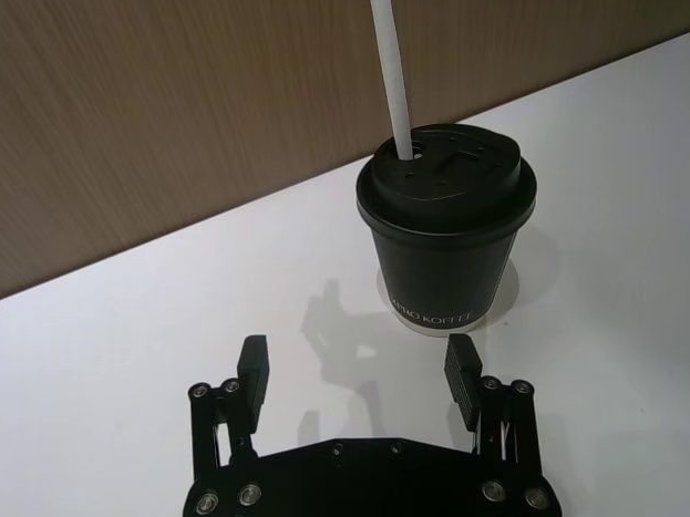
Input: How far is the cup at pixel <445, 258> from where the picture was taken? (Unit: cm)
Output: 21 cm
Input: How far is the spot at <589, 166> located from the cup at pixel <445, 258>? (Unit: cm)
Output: 24 cm
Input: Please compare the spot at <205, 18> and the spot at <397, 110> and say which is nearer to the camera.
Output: the spot at <397, 110>
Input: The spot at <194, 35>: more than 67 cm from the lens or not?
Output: no
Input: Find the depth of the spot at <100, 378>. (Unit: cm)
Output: 28 cm
